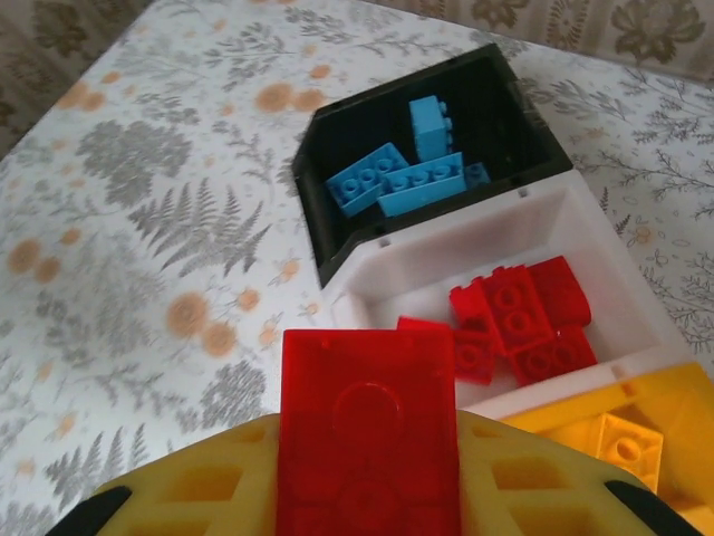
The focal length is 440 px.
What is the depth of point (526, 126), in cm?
28.6
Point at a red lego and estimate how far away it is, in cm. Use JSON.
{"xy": [368, 455], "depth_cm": 7.8}
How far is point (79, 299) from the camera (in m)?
0.406
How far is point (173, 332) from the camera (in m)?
0.370
